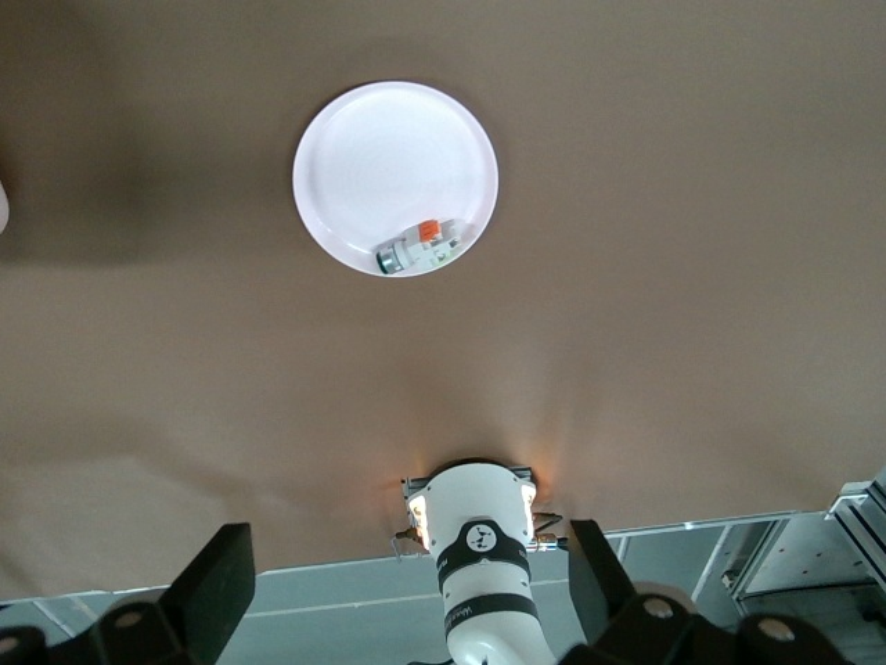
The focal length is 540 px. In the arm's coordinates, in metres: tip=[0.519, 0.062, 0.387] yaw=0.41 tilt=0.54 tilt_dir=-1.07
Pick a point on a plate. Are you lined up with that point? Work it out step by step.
Plate: pixel (395, 155)
Where the gripper would land: (404, 135)
Error right in the image: about -0.009 m
Error up in the image: about -0.018 m
Image right, in the arm's axes = (cos(yaw), sin(yaw)) = (cos(0.41), sin(0.41)) = (0.917, 0.399)
Image up, in the arm's axes = (-sin(yaw), cos(yaw)) = (-0.399, 0.917)
Move = error right * image right + error up * image up = -0.009 * (0.917, 0.399) + (-0.018) * (-0.399, 0.917) = (-0.001, -0.020) m
Target = tip + move = (0.519, 0.062) + (-0.001, -0.020) = (0.518, 0.042) m
Distance to move = sqrt((-0.001)^2 + (-0.020)^2) = 0.02002 m
Lined up (within 0.02 m)? 0.02002 >= 0.02, so no
